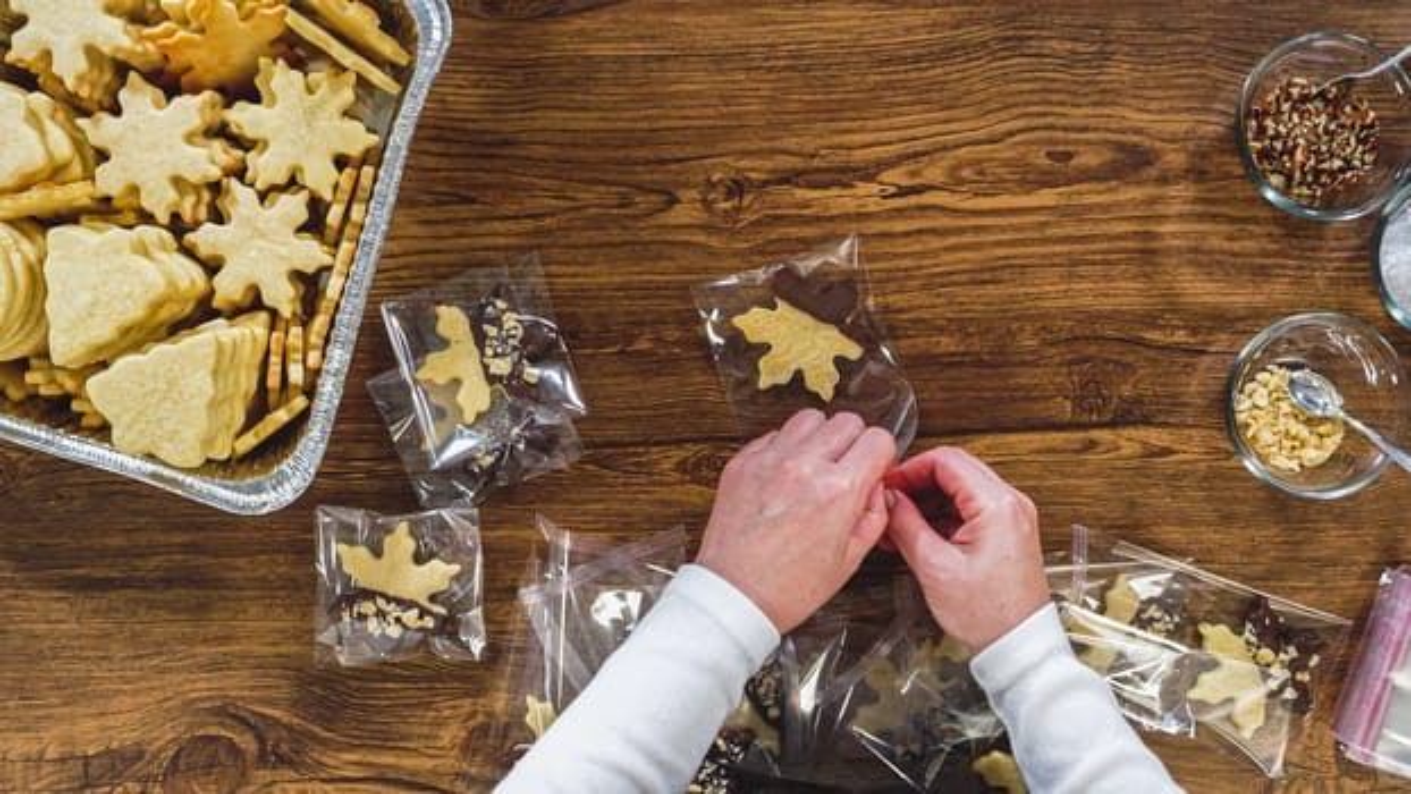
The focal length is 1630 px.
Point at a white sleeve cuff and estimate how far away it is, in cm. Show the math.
Pixel: (729, 611)
Endpoints: (681, 568), (772, 652)
Apparent size = √((772 − 681)² + (652 − 568)²) = 124 px
Real size ≈ 6.4 cm
Distance = focal length × real size / apparent size = 1630 × 6.4 / 124 = 84.1 cm
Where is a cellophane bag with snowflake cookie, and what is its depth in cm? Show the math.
Pixel: (806, 343)
Endpoints: (695, 286), (915, 402)
Apparent size = √((915 − 695)² + (402 − 286)²) = 249 px
Real size ≈ 13.6 cm
Distance = focal length × real size / apparent size = 1630 × 13.6 / 249 = 89.0 cm
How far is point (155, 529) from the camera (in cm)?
89.3
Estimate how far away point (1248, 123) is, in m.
0.89
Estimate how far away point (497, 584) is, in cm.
90.1
